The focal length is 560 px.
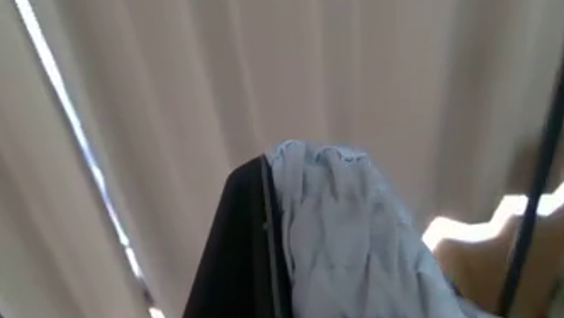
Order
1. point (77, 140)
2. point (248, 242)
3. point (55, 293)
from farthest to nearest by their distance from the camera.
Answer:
point (55, 293), point (77, 140), point (248, 242)

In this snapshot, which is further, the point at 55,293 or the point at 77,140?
the point at 55,293

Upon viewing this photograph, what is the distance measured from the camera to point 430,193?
111.1 centimetres

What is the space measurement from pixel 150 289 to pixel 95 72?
17.40 inches

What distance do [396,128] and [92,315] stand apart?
0.672 m

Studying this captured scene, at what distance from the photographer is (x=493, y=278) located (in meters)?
1.166

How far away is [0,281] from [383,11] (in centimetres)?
74.5

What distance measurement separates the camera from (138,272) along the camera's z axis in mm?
968

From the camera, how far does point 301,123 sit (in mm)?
900

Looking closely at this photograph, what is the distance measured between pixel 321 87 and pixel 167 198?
1.031 feet

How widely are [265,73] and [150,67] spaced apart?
0.565 feet

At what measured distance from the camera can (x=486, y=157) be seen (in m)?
1.103

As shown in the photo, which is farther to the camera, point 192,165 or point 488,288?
point 488,288

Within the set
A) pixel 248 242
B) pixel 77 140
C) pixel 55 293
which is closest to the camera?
pixel 248 242

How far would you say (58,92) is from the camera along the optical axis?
72.9 centimetres

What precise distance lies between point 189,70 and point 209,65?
1.17 inches

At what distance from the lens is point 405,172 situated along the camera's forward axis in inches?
41.29

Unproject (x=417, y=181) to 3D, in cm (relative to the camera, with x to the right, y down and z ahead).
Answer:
(25.6, 4.4, 107.2)

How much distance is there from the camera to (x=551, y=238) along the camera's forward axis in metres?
1.203

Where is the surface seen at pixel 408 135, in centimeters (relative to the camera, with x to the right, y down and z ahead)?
(22.2, -4.0, 100.0)

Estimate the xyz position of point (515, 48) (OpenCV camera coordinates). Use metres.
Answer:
(0.386, -0.181, 0.959)

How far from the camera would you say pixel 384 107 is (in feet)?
3.128
